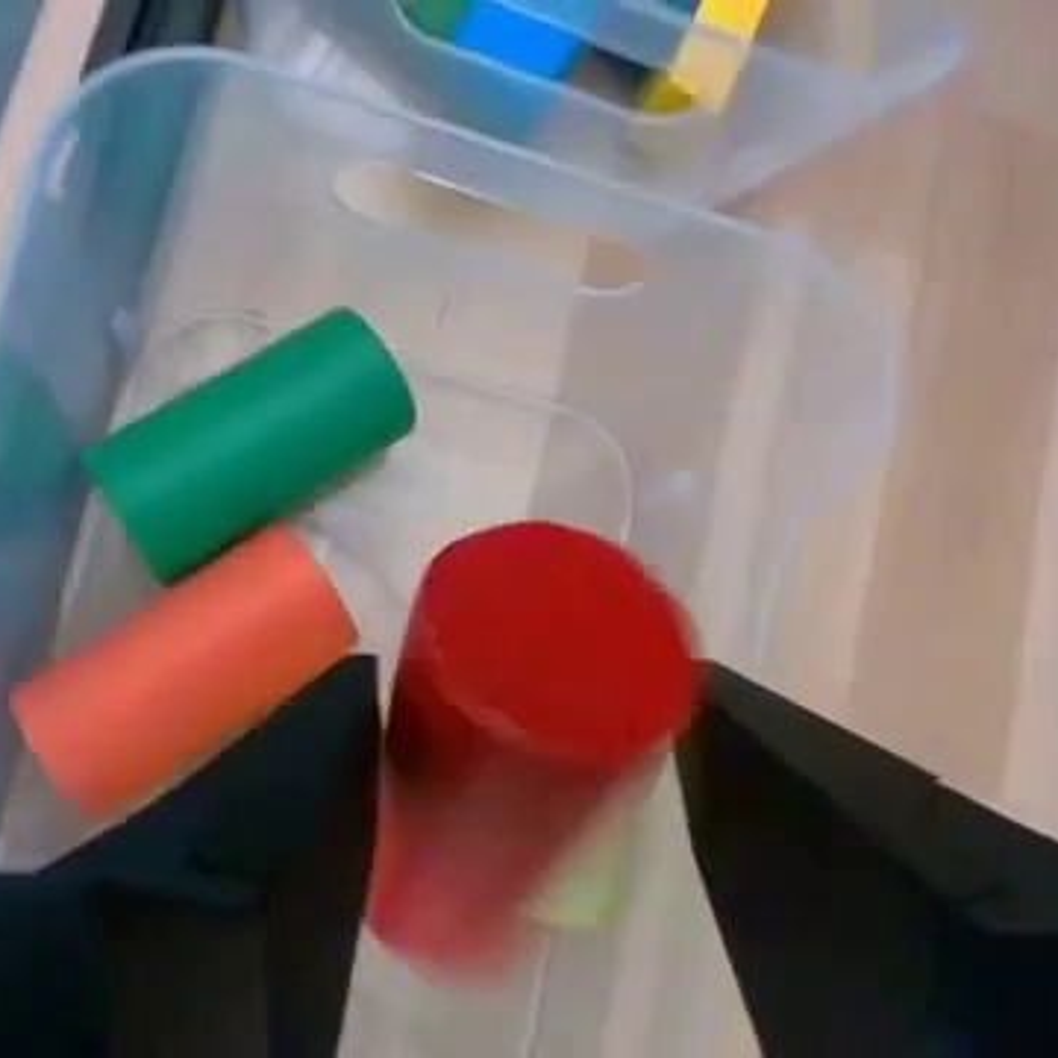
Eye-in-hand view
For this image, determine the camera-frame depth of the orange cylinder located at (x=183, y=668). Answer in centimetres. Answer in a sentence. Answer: The orange cylinder located at (x=183, y=668) lies at roughly 17.4 centimetres from the camera.
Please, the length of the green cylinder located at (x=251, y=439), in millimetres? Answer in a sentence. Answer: The longest visible dimension of the green cylinder located at (x=251, y=439) is 60 millimetres.
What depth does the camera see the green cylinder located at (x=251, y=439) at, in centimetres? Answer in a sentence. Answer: The green cylinder located at (x=251, y=439) has a depth from the camera of 17.8 centimetres.
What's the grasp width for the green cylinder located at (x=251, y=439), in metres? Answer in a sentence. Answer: The width across the green cylinder located at (x=251, y=439) works out to 0.030 metres.
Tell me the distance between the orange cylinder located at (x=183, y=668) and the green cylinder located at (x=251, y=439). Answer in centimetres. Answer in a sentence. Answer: The estimated distance from the green cylinder located at (x=251, y=439) to the orange cylinder located at (x=183, y=668) is 4.4 centimetres.
